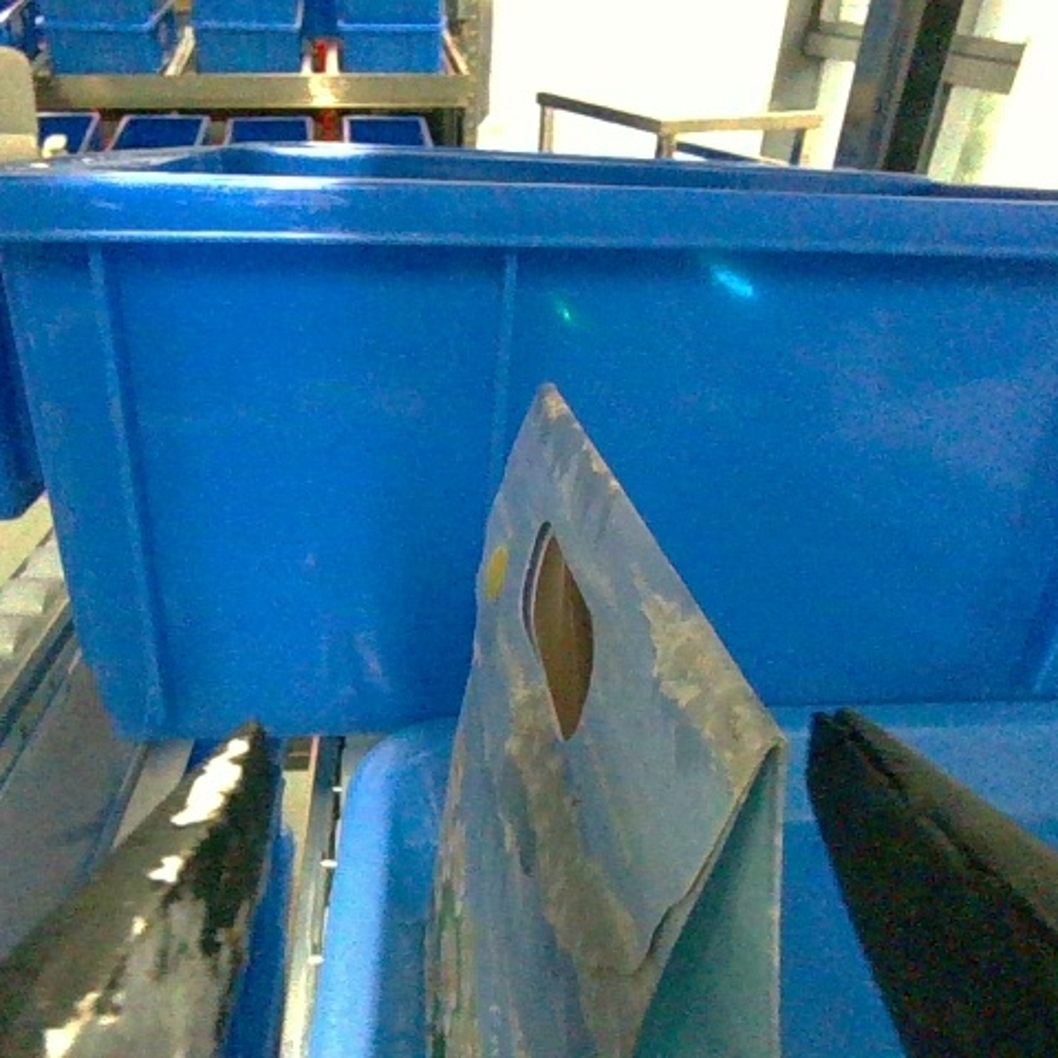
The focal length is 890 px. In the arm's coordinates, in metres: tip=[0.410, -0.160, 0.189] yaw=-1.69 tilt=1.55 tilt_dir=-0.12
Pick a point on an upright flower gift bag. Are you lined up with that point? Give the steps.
Upright flower gift bag: pixel (594, 752)
Going straight down, the gripper lands at: (519, 977)
Error right in the image: about 0.008 m
Error up in the image: about 0.012 m
Image right, in the arm's axes = (cos(yaw), sin(yaw)) = (cos(-1.69), sin(-1.69)) = (-0.119, -0.993)
Image up, in the arm's axes = (-sin(yaw), cos(yaw)) = (0.993, -0.119)
Move = error right * image right + error up * image up = 0.008 * (-0.119, -0.993) + 0.012 * (0.993, -0.119) = (0.011, -0.009) m
Target = tip + move = (0.410, -0.160) + (0.011, -0.009) = (0.421, -0.169) m
Length of the move = sqrt(0.011^2 + (-0.009)^2) = 0.014 m
Lined up (within 0.02 m)? 0.014 < 0.02, so yes
